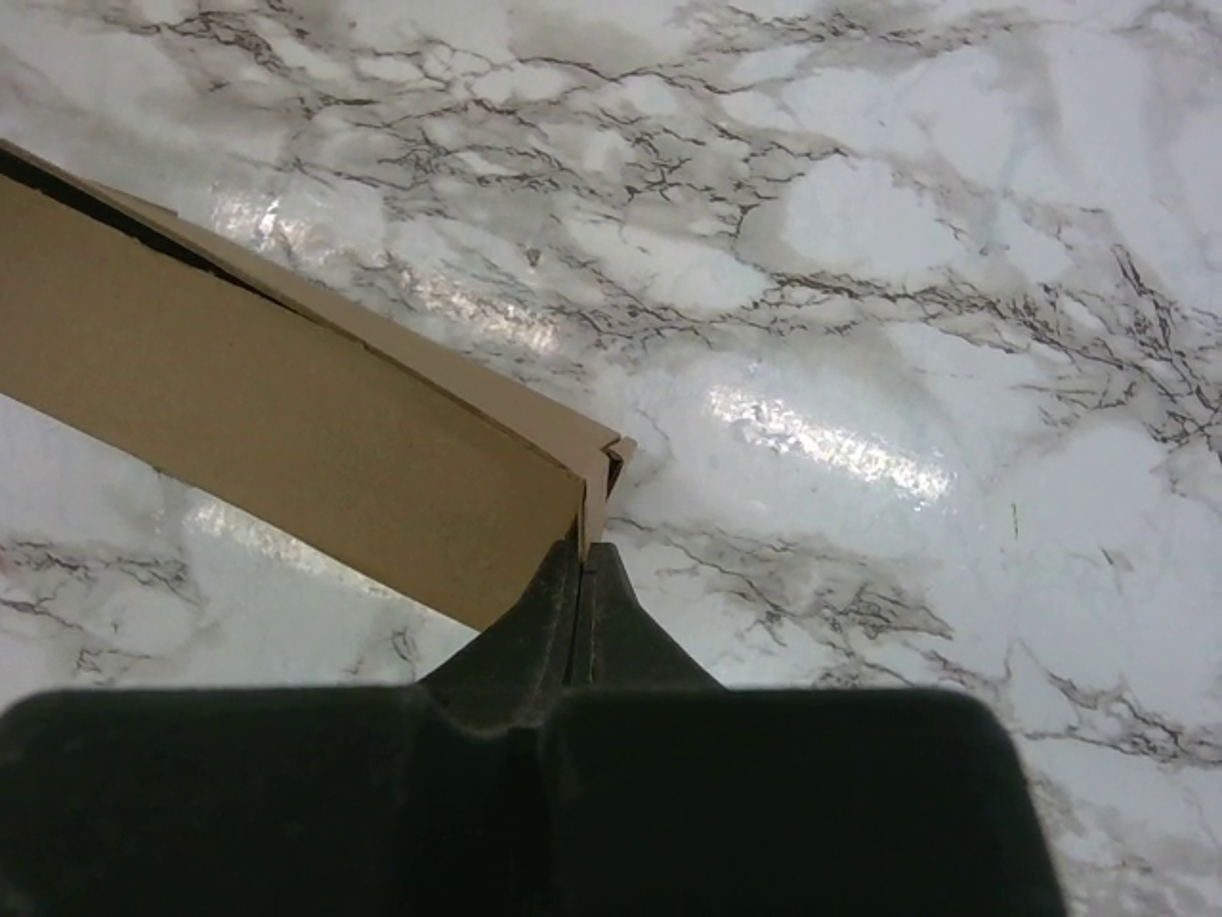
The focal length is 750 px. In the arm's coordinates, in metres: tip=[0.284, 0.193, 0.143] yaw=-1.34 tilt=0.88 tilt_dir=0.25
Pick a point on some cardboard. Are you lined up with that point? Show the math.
Cardboard: at (155, 335)
Spot straight below the gripper: (609, 520)
Error right in the picture ≈ -0.100 m
Error up in the picture ≈ 0.050 m
Picture right, in the arm's axes = (cos(yaw), sin(yaw)) = (cos(-1.34), sin(-1.34)) = (0.229, -0.973)
Picture up, in the arm's axes = (-sin(yaw), cos(yaw)) = (0.973, 0.229)
Move = error right × picture right + error up × picture up = -0.100 × (0.229, -0.973) + 0.050 × (0.973, 0.229) = (0.026, 0.109) m
Target = tip + move = (0.284, 0.193) + (0.026, 0.109) = (0.310, 0.302) m
Distance to move = √(0.026² + 0.109²) = 0.112 m
Lined up (within 0.02 m)? 0.112 ≥ 0.02, so no
